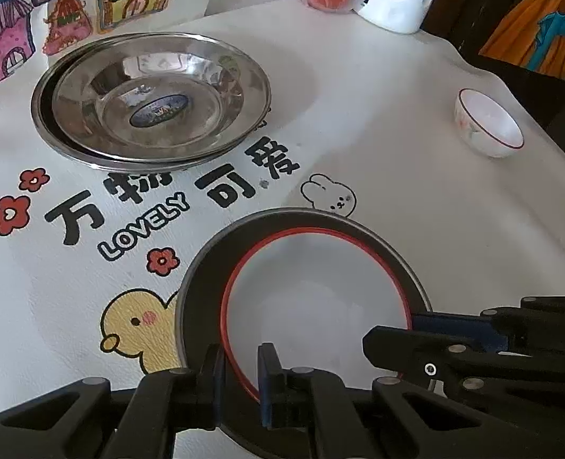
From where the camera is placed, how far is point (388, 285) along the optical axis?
18.0 cm

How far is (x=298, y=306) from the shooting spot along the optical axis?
17.2 cm

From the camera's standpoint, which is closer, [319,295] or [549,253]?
[319,295]

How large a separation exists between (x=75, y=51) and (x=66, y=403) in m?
0.28

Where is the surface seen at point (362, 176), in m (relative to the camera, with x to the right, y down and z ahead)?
(0.062, -0.042, 0.304)

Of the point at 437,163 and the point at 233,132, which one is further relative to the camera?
the point at 437,163

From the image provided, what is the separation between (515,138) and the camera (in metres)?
0.37

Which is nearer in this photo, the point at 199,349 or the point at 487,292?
the point at 199,349

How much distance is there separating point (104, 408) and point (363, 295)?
0.424 ft

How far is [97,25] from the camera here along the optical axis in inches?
11.61

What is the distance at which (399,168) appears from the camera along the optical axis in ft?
1.07

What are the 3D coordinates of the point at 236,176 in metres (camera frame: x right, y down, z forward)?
(-0.031, -0.036, 0.269)

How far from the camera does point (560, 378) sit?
88 millimetres

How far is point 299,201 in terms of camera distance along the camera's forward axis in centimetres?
27.1

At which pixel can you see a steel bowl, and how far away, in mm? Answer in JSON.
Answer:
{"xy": [206, 276], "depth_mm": 163}

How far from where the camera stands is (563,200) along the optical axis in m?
0.40

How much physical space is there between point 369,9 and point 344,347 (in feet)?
1.57

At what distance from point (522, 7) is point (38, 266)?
1021 millimetres

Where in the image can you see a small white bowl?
(487, 127)
